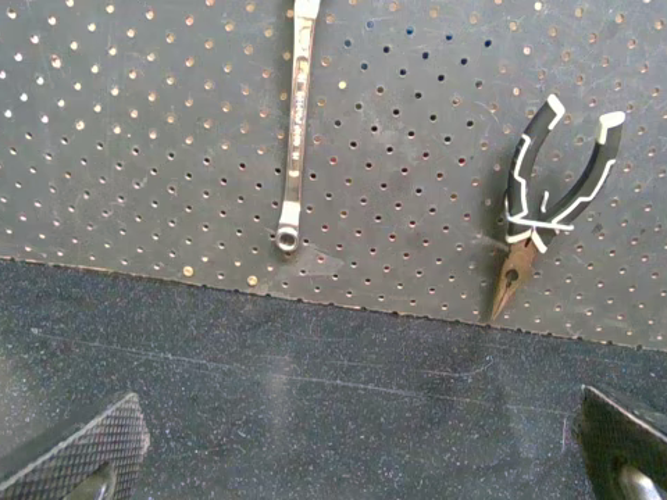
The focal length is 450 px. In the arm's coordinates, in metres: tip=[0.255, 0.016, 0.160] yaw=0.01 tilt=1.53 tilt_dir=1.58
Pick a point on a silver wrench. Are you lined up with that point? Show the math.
Silver wrench: at (302, 84)
Going straight down, the gripper lands: below the image
Offset right in the image: about -0.052 m
Offset up in the image: about 0.243 m
Image right, in the arm's axes = (cos(yaw), sin(yaw)) = (cos(0.01), sin(0.01)) = (1.000, 0.010)
Image up, in the arm's axes = (-sin(yaw), cos(yaw)) = (-0.010, 1.000)
Move = offset right * image right + offset up * image up = -0.052 * (1.000, 0.010) + 0.243 * (-0.010, 1.000) = (-0.054, 0.242) m
Goal = tip + move = (0.255, 0.016) + (-0.054, 0.242) = (0.201, 0.258) m
Length of the move = sqrt((-0.054)^2 + 0.242^2) = 0.248 m
Lined up (within 0.02 m)? 0.248 >= 0.02, so no
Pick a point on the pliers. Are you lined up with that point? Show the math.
Pliers: at (537, 222)
Going straight down, the gripper lands: below the image
Offset right in the image: about 0.117 m
Offset up in the image: about 0.213 m
Image right, in the arm's axes = (cos(yaw), sin(yaw)) = (cos(0.01), sin(0.01)) = (1.000, 0.010)
Image up, in the arm's axes = (-sin(yaw), cos(yaw)) = (-0.010, 1.000)
Move = offset right * image right + offset up * image up = 0.117 * (1.000, 0.010) + 0.213 * (-0.010, 1.000) = (0.115, 0.214) m
Goal = tip + move = (0.255, 0.016) + (0.115, 0.214) = (0.370, 0.230) m
Length of the move = sqrt(0.115^2 + 0.214^2) = 0.243 m
Lined up (within 0.02 m)? 0.243 >= 0.02, so no
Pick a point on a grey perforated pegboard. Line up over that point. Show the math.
Grey perforated pegboard: at (102, 109)
Going straight down, the gripper lands: below the image
Offset right in the image: about -0.193 m
Offset up in the image: about 0.248 m
Image right, in the arm's axes = (cos(yaw), sin(yaw)) = (cos(0.01), sin(0.01)) = (1.000, 0.010)
Image up, in the arm's axes = (-sin(yaw), cos(yaw)) = (-0.010, 1.000)
Move = offset right * image right + offset up * image up = -0.193 * (1.000, 0.010) + 0.248 * (-0.010, 1.000) = (-0.195, 0.246) m
Goal = tip + move = (0.255, 0.016) + (-0.195, 0.246) = (0.060, 0.262) m
Length of the move = sqrt((-0.195)^2 + 0.246^2) = 0.314 m
Lined up before the move (within 0.02 m)? 0.314 >= 0.02, so no
